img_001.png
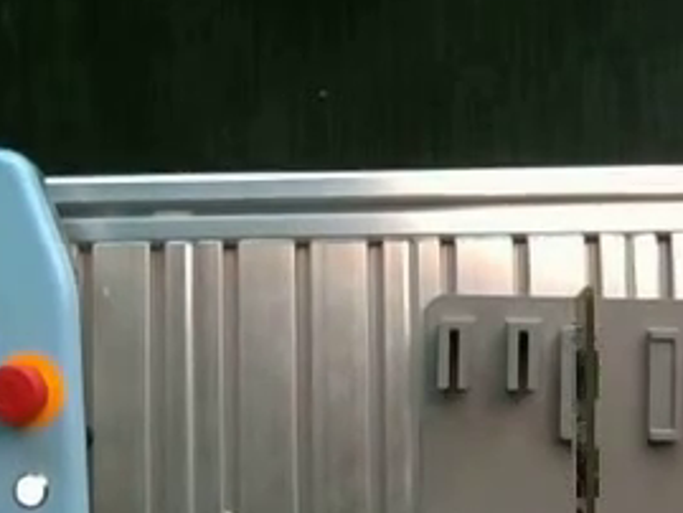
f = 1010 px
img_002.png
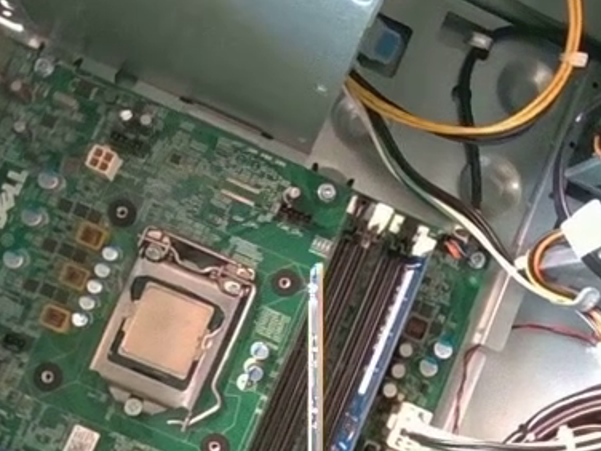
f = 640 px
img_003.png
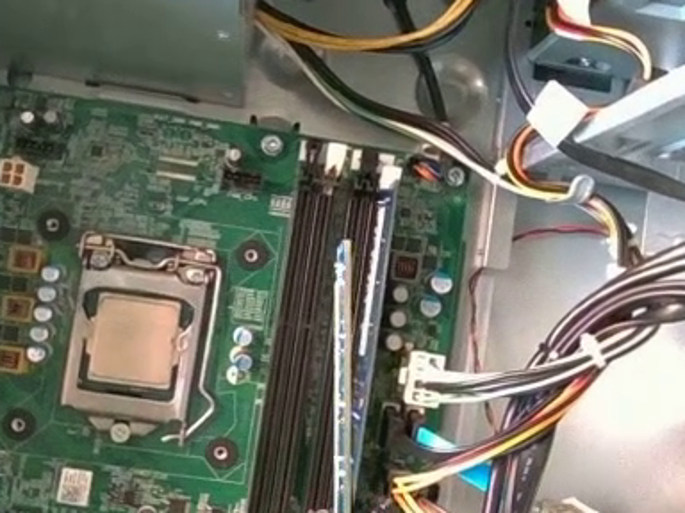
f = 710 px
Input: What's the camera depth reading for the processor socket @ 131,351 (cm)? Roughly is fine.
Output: 26
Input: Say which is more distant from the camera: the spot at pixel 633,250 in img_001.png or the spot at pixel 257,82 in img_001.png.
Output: spot at pixel 257,82 in img_001.png
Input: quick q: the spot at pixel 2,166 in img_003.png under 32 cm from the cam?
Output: Yep
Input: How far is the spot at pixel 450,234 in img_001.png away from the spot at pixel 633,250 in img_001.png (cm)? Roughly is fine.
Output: 10
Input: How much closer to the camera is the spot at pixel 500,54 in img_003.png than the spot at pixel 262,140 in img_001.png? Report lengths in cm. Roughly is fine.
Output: 112
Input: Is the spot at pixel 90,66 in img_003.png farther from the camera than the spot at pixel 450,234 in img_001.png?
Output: Nope
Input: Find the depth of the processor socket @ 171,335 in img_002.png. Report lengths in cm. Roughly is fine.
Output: 26
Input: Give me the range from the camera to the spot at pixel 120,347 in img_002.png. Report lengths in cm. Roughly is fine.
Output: 26
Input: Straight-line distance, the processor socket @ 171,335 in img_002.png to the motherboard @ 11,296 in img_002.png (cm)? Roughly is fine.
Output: 7
